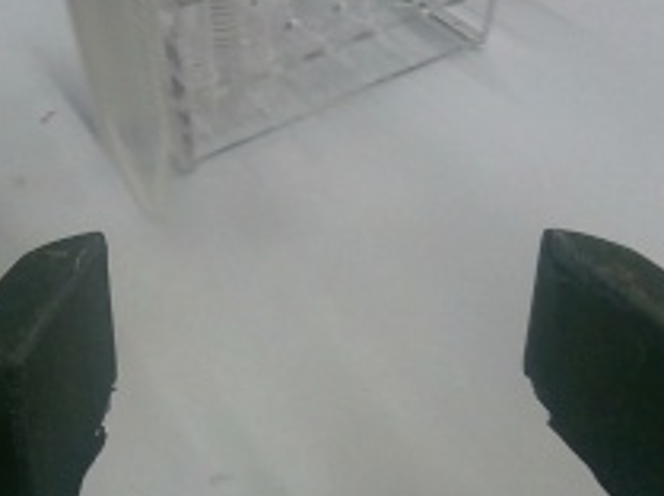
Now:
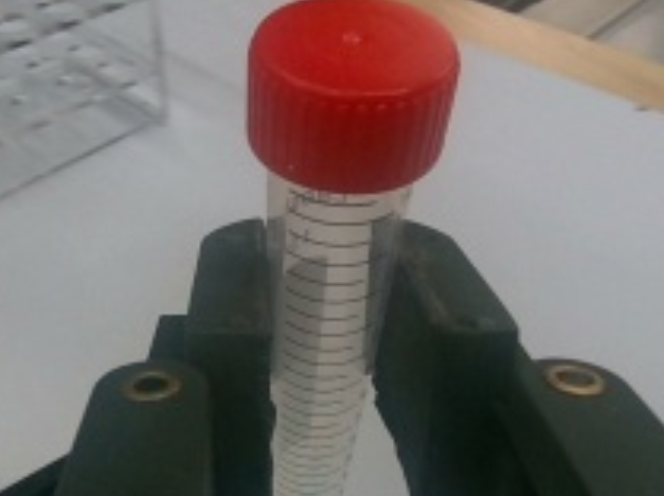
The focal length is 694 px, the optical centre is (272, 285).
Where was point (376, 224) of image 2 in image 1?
moved
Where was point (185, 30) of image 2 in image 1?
out of view
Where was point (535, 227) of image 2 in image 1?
out of view
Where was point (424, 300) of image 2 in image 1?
on the gripper
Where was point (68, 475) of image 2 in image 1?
on the gripper
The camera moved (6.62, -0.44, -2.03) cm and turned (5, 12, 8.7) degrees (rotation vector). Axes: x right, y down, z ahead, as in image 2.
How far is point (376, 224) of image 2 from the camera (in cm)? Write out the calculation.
Same point in image 1: it moved, so can't triangulate
Depth ≈ 7.0 cm
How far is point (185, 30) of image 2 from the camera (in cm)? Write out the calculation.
Same point in image 1: out of view, so can't triangulate
Depth ≈ 42.6 cm
